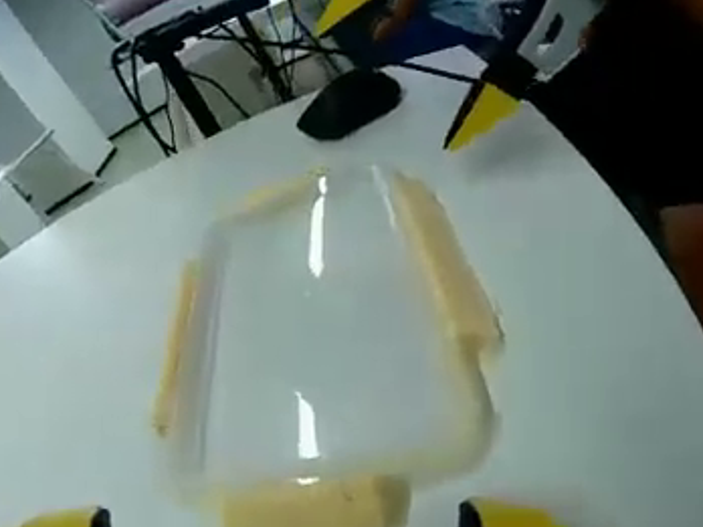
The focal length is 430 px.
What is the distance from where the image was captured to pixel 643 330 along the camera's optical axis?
5.61 inches

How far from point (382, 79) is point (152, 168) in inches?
11.86

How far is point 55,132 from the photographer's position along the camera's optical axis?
3102 millimetres

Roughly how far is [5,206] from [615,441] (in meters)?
3.210

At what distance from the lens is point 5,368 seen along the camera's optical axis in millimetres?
295

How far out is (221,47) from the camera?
6.040 ft

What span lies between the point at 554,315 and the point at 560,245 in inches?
1.64

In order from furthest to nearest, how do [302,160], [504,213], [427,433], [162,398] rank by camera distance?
1. [302,160]
2. [504,213]
3. [162,398]
4. [427,433]

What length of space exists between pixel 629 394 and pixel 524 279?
0.071 meters

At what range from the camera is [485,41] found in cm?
119.2

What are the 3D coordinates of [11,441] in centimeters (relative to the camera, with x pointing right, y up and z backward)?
(-24.7, -12.7, -21.8)

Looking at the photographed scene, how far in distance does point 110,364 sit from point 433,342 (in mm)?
203

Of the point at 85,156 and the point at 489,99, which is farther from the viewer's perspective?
the point at 85,156

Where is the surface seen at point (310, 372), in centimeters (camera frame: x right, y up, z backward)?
(-1.8, -4.8, -18.4)

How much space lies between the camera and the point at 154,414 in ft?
0.603

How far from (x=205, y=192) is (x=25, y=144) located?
4114 millimetres

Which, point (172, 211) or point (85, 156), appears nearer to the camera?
point (172, 211)

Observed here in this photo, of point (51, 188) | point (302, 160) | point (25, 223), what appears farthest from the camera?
point (51, 188)

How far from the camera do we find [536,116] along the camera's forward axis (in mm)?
270

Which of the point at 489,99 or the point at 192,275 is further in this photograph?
the point at 192,275

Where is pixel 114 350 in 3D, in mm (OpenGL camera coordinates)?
(-157, -56, -247)

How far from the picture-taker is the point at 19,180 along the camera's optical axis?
304.7cm

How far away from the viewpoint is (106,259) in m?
0.350
